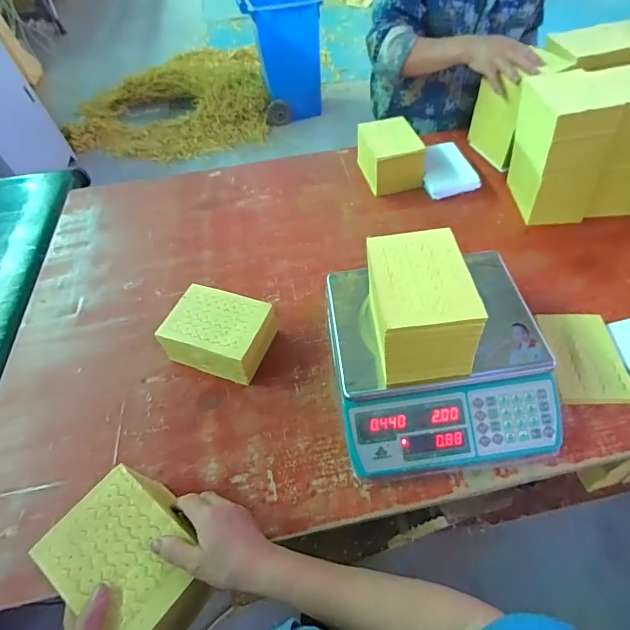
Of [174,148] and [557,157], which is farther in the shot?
[174,148]

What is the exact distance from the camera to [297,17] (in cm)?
235.8

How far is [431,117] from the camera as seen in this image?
1080 mm

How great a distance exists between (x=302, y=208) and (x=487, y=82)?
52.3 centimetres

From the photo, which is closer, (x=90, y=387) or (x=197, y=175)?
(x=90, y=387)

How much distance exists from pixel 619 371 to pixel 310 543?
0.797m

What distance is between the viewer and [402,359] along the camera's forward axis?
0.484 meters

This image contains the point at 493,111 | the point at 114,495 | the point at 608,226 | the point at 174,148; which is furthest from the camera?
the point at 174,148

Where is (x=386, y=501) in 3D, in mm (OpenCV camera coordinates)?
(101, 258, 529)

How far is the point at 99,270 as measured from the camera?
0.867 metres

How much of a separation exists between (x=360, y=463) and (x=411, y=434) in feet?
0.262

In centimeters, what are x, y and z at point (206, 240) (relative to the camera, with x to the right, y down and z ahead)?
(-23.8, -16.5, 86.8)

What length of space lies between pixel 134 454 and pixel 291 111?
2571mm

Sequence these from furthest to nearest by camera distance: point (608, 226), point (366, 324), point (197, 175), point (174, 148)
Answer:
1. point (174, 148)
2. point (197, 175)
3. point (608, 226)
4. point (366, 324)

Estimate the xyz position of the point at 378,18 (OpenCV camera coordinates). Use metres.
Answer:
(0.158, -0.733, 0.928)

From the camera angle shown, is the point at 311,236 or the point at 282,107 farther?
the point at 282,107

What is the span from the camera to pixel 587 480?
925 mm

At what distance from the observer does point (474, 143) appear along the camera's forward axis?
97.4 centimetres

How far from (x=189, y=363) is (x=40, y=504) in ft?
0.907

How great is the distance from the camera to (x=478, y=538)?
1184mm

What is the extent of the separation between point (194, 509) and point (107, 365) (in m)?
0.362

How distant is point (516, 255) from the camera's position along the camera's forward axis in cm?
76.2

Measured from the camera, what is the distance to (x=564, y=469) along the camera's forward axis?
0.522m
